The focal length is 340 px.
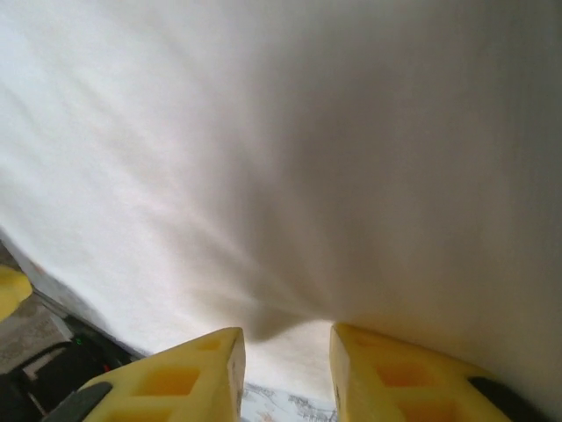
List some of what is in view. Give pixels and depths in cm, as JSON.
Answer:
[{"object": "white shirt", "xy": [281, 150], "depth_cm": 8.2}]

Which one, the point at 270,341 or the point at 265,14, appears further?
the point at 270,341

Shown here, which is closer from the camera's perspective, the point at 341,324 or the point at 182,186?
the point at 341,324

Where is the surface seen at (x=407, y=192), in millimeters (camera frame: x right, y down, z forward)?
(24, -4, 67)

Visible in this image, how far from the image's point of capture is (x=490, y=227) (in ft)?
0.20

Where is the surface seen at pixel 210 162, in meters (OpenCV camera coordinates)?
(-0.022, -0.014, 0.101)

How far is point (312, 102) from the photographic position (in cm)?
7.0

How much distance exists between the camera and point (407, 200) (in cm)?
6.8

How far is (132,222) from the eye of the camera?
0.16 m

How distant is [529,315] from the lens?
6.4 cm

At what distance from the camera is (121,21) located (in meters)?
0.09

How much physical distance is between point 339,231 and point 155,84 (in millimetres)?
67

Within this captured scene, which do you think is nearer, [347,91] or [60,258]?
[347,91]

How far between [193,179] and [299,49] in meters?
0.06

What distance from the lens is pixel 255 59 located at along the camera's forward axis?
7.3cm

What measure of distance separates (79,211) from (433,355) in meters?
0.21

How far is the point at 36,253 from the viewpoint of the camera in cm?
38.0

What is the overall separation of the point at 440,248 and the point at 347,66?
0.131 ft
